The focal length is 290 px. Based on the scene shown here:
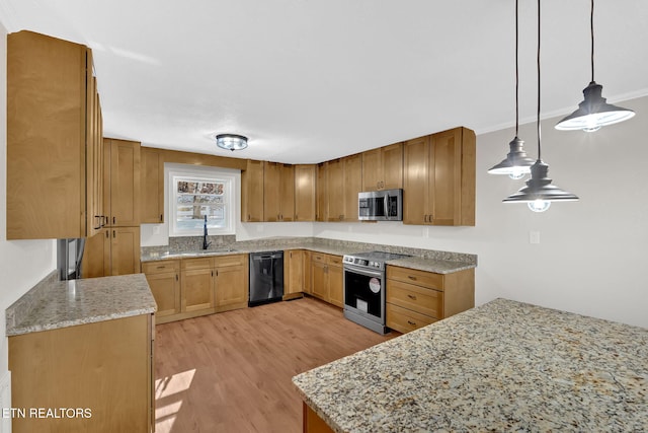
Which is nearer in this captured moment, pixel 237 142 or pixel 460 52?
pixel 460 52

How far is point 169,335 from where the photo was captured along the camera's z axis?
3.52 metres

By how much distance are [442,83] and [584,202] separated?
66.3 inches

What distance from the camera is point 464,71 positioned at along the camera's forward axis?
1.89 m

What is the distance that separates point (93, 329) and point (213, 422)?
1.07 metres

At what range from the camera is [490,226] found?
316 centimetres

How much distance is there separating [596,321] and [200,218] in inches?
185

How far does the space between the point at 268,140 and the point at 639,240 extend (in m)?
3.61

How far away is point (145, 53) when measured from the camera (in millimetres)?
1684

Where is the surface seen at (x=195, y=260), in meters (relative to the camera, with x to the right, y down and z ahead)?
(-1.81, 0.61, 4.08)

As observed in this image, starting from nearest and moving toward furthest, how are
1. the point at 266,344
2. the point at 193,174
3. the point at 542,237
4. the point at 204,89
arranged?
the point at 204,89
the point at 542,237
the point at 266,344
the point at 193,174

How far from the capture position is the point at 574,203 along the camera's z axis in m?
2.55

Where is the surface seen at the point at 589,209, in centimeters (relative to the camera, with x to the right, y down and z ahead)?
(227, -6, 247)

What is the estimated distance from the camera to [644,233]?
2.22 meters

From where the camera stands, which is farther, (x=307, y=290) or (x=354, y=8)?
(x=307, y=290)

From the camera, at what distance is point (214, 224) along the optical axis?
4848mm

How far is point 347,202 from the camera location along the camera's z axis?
465 cm

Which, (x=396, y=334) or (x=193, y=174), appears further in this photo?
(x=193, y=174)

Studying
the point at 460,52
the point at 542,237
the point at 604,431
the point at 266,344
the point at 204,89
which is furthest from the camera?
the point at 266,344

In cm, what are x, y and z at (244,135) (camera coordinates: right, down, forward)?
(-93, -95, 339)

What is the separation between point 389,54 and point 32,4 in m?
1.73

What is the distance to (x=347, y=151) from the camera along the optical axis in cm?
434

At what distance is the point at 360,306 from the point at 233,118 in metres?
2.77
